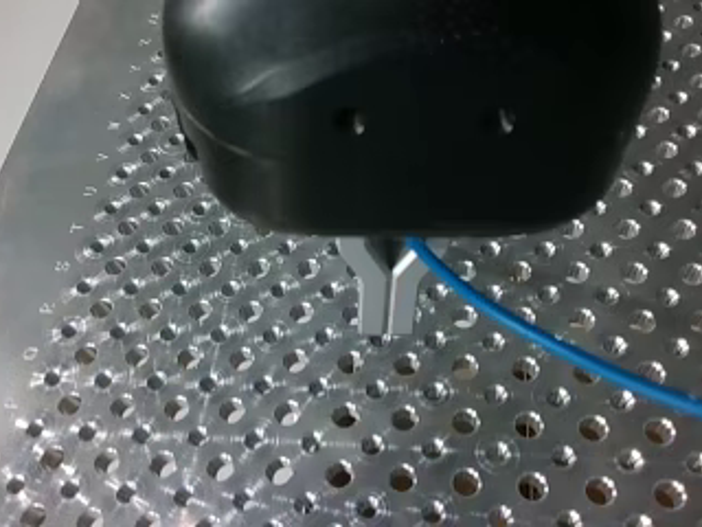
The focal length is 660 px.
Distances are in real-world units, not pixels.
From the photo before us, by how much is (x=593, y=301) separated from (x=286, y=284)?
0.371ft

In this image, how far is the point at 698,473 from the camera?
8.03 inches

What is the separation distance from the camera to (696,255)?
24.5 centimetres

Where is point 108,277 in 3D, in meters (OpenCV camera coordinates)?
(-0.098, 0.006, 0.268)

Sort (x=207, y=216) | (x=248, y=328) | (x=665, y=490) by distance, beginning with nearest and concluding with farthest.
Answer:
(x=665, y=490), (x=248, y=328), (x=207, y=216)

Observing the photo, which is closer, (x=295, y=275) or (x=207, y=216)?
(x=295, y=275)

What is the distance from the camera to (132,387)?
240mm

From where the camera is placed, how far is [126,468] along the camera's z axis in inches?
8.78

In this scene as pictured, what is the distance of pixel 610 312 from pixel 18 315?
0.224m

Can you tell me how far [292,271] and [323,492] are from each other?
8.7cm

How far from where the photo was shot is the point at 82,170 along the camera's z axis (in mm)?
303

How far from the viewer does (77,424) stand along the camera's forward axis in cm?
23.4

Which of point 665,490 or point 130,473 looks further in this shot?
point 130,473

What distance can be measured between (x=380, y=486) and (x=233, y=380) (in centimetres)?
6.5

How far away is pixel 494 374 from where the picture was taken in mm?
228

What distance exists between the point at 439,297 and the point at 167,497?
0.118 meters

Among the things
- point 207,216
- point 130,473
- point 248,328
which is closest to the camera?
point 130,473

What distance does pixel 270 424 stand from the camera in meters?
0.226

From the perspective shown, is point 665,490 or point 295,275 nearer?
point 665,490

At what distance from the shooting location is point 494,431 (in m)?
0.217

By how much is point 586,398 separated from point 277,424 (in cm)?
10.3

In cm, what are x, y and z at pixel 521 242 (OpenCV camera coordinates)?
(6.5, -0.8, 25.6)

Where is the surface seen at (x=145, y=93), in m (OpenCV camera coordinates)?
(-0.100, -0.083, 0.328)
